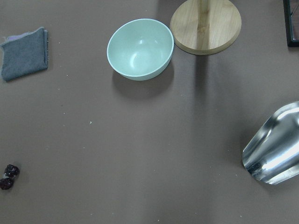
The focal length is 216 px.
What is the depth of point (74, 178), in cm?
41.9
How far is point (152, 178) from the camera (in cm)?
38.9
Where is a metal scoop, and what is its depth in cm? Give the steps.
Location: (275, 149)
Edge pixels: (270, 116), (270, 184)
Size in pixels = 184 - 116 = 68 px
Physical size ≈ 10.6 cm
Distance = focal length · physical size / size in pixels = 216 · 10.6 / 68 = 33.7 cm
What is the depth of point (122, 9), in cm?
53.5
